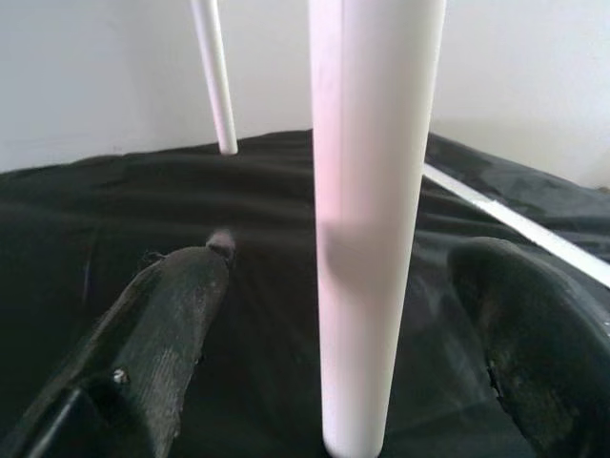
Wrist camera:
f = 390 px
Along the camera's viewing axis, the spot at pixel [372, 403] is 0.139 m out.
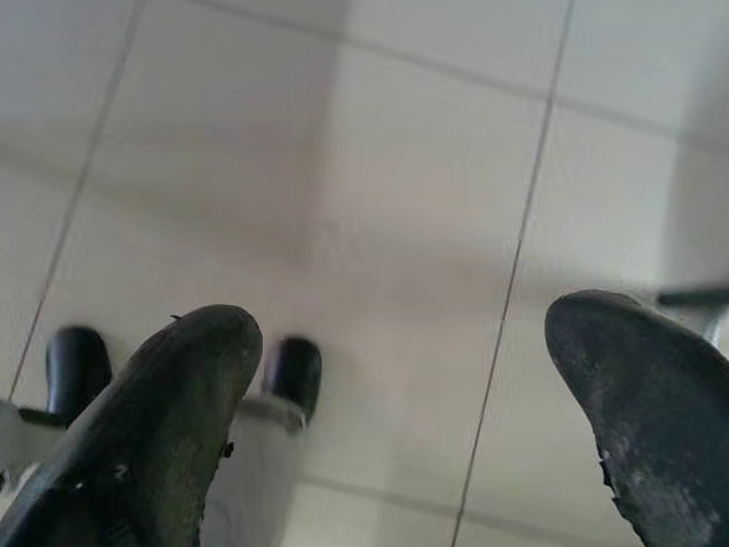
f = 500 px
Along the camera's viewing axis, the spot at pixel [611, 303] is 0.087 m out.
